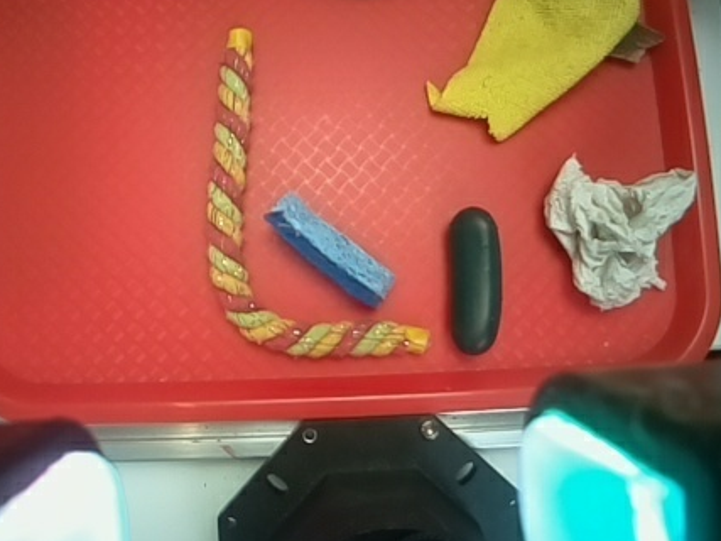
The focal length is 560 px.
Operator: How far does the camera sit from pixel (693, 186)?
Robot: 11.6 in
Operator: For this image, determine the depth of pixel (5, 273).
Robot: 10.9 in
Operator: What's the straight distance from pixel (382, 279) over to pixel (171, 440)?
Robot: 5.4 in
